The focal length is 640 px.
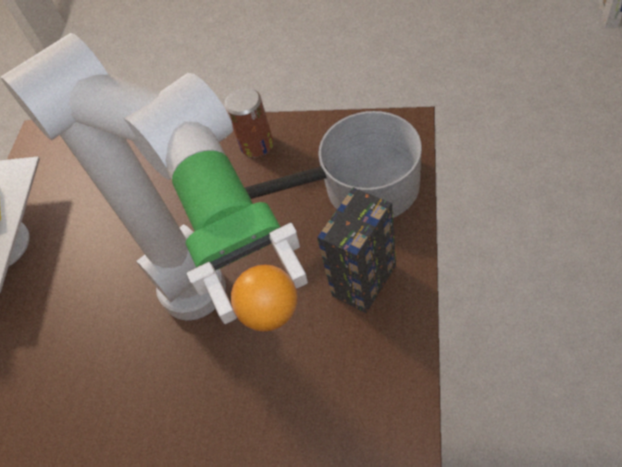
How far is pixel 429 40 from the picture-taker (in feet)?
8.628

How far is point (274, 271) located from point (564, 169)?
6.057 feet

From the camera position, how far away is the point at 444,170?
7.375ft

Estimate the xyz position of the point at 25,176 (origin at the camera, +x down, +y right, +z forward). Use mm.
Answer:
(-103, -517, 1162)

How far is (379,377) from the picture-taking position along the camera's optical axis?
36.84 inches

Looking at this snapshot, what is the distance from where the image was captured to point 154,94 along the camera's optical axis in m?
0.697

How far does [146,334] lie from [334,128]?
1.526ft

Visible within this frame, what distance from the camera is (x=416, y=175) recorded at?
1048mm

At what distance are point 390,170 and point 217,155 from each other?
0.535 m

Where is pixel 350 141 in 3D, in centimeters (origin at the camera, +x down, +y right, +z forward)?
(-16.6, 7.1, 114.8)

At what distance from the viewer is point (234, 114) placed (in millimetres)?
1114

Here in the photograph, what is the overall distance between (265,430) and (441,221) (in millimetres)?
1352

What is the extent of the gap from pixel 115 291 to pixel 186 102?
0.509m

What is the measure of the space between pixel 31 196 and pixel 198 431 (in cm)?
60.2

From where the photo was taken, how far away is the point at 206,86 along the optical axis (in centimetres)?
69.3

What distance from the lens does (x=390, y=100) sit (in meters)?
2.472

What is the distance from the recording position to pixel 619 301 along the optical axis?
188.4 cm

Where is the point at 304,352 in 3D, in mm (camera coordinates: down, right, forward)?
(182, -9, 975)
